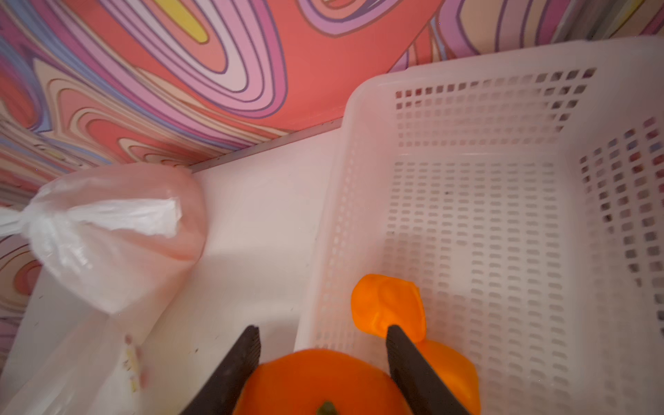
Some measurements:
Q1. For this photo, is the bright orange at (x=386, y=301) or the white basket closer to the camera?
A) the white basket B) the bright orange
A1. B)

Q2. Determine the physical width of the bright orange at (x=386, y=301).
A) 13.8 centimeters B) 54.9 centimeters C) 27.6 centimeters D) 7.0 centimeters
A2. D)

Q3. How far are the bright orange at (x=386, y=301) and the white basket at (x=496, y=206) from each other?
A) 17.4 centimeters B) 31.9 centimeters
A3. A)

